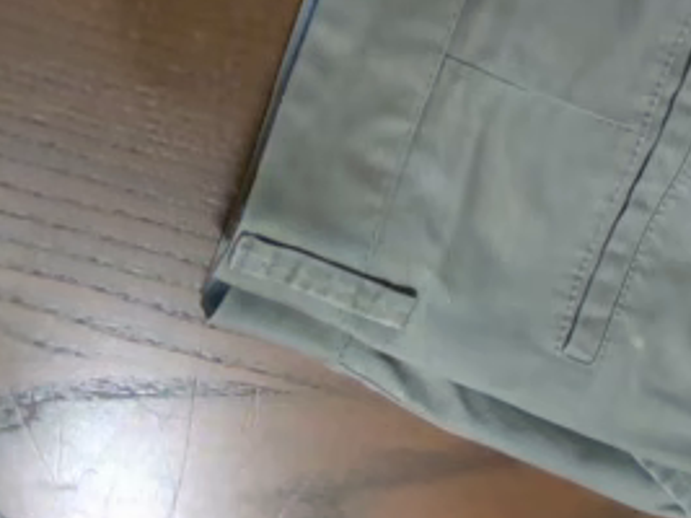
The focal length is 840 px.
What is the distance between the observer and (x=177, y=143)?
0.22 meters

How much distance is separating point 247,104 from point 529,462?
0.14 meters

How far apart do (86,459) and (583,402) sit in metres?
0.15

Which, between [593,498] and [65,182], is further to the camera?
[593,498]

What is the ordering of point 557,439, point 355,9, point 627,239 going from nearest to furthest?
point 355,9
point 627,239
point 557,439

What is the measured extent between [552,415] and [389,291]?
0.07 metres

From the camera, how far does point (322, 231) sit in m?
0.22

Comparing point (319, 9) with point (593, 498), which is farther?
point (593, 498)

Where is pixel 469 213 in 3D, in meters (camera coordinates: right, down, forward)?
(0.034, -0.013, 0.228)

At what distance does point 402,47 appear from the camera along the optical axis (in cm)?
21.4

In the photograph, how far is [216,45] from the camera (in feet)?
0.71

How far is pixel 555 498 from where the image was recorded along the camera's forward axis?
28.5 cm

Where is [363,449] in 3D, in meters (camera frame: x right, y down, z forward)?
(0.006, 0.058, 0.265)

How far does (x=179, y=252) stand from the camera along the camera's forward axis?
0.23 meters

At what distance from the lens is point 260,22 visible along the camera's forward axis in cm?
21.8

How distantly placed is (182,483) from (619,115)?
0.17 meters

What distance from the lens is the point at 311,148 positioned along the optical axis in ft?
0.70

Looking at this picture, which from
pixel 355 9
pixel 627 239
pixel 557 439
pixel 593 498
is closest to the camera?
pixel 355 9

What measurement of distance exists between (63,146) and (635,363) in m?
0.18

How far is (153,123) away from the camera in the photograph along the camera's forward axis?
221mm

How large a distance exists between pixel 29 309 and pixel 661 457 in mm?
197

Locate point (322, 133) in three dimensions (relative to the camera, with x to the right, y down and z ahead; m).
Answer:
(-0.006, -0.033, 0.215)

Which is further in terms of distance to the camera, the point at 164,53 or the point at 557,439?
the point at 557,439
